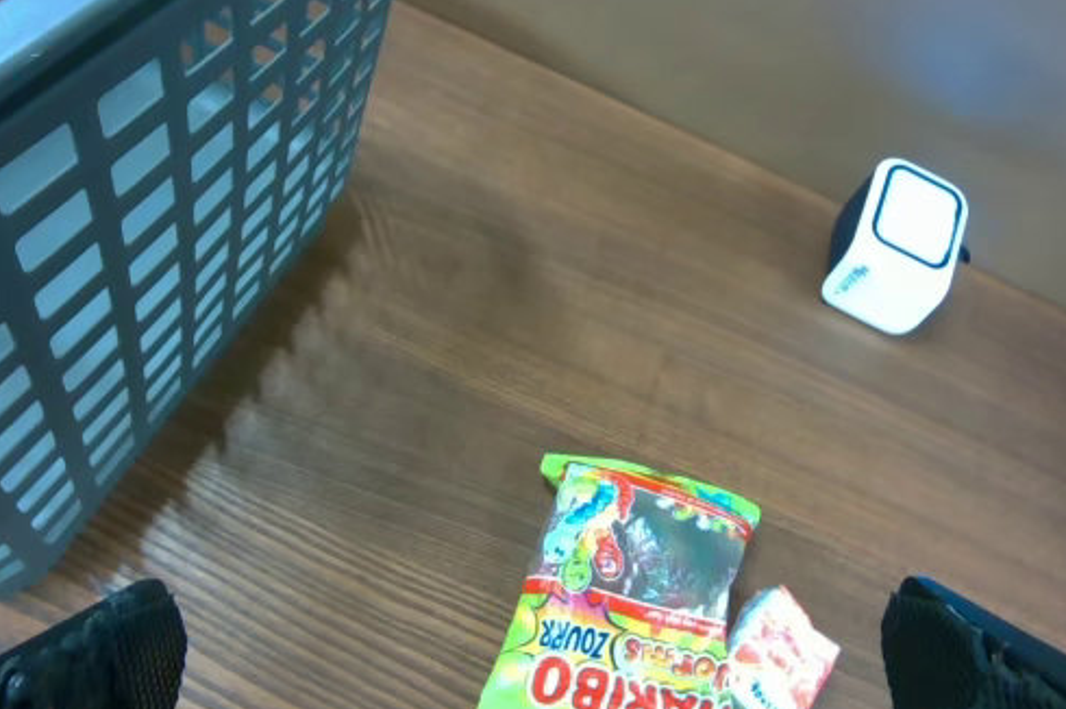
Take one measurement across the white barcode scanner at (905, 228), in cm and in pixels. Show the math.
Real span ~ 13.7 cm
Edge pixels: (861, 317), (932, 175)
Apparent span = sqrt((932 - 861)**2 + (317 - 175)**2) = 159 px
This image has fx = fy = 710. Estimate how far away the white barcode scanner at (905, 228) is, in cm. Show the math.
Depth = focal length * real span / apparent span = 710 * 13.7 / 159 = 61.2 cm
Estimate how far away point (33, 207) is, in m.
0.178
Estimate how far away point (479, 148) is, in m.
0.593
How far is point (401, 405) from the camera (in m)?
0.438
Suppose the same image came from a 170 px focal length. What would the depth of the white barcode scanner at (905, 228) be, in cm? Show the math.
Depth = focal length * real span / apparent span = 170 * 13.7 / 159 = 14.6 cm
